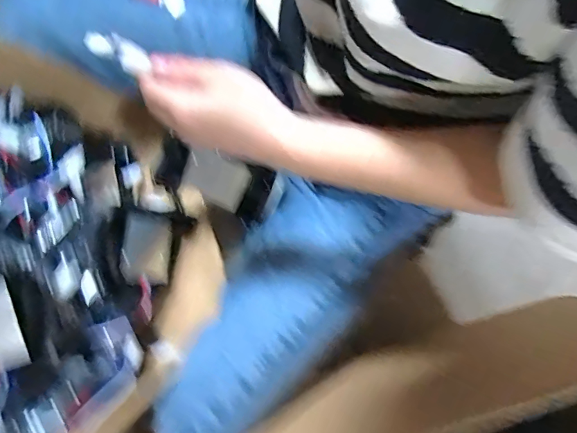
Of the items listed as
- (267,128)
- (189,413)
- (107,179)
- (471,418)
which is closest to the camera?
(267,128)

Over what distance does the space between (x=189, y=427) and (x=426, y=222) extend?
307 mm

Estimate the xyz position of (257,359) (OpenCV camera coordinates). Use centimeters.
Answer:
(-3.0, 13.0, 39.9)

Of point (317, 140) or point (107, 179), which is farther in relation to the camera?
point (107, 179)

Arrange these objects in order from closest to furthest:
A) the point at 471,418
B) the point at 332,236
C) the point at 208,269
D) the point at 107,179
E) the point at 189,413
the point at 471,418 → the point at 189,413 → the point at 332,236 → the point at 208,269 → the point at 107,179

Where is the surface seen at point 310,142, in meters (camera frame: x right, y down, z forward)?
(0.013, -0.050, 0.311)

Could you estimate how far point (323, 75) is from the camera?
1.234ft

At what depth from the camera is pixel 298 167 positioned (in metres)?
0.314

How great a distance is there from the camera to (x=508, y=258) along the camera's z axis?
91.5 cm

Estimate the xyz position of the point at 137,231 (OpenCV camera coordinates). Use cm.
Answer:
(-18.2, 1.8, 51.4)

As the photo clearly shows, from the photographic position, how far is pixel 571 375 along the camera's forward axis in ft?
1.163

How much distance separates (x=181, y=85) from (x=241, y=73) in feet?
0.132

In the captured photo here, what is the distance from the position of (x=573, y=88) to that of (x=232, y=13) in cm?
38.7

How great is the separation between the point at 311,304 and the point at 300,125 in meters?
0.184

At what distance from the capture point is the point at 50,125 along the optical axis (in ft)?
1.645

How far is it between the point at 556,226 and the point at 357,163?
0.387ft

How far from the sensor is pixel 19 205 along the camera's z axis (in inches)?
18.79

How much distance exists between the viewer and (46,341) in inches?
17.70

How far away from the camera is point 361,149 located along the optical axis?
1.039 feet

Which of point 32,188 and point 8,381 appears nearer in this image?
point 8,381

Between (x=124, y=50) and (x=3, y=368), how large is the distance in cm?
34.6

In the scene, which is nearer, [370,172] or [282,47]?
[370,172]

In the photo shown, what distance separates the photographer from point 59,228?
0.493m
